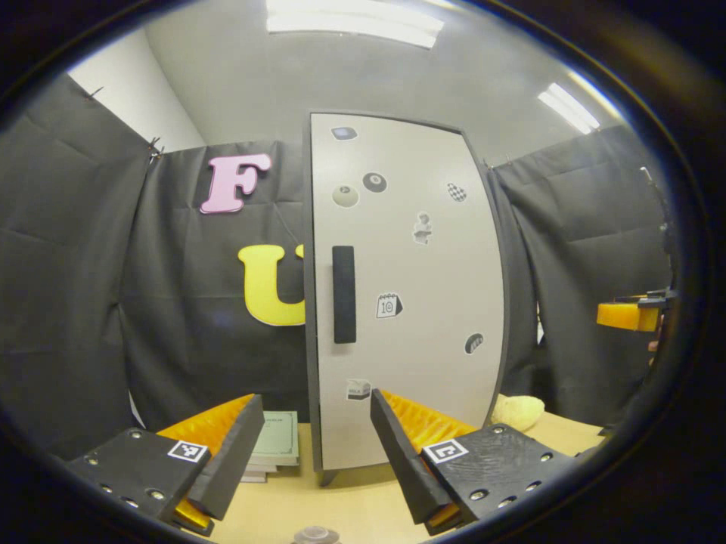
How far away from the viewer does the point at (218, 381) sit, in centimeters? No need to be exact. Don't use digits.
Seventy-two centimetres
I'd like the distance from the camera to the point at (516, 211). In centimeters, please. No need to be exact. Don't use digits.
Ninety-seven centimetres
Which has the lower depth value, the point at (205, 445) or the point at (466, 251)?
The point at (205, 445)
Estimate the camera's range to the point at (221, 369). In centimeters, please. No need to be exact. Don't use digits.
Seventy-three centimetres
